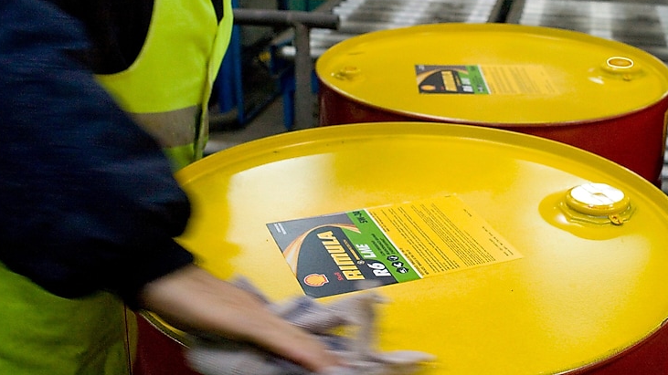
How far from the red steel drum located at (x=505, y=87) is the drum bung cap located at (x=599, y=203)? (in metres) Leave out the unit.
0.45
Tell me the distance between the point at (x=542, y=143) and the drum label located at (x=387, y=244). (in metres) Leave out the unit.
0.31
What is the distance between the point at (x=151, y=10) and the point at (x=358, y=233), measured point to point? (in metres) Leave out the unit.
0.35
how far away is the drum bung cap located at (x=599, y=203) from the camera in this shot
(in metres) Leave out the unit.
1.48
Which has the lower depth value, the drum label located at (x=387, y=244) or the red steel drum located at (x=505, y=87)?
drum label
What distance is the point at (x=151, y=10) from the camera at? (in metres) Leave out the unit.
1.45
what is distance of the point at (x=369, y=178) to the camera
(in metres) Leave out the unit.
1.58
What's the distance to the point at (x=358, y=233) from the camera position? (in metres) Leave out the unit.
1.45
